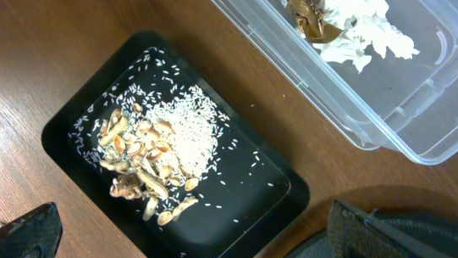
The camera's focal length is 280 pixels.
<question>Looking at the image, how far left or right of the fingertips is the shallow black tray seen at 221,242, in centimetres?</question>
<answer>Right: 3.1 cm</answer>
<question>What is the projected distance from the fingertips to the shallow black tray seen at 221,242 along the approach direction, in centimetres?</question>
<answer>Approx. 17.0 cm</answer>
<question>Compute the up-down displacement of the shallow black tray seen at 221,242 from the gripper's pointing axis in the gripper's frame. Report lengths in centimetres.</question>
<answer>Down: 21.6 cm</answer>
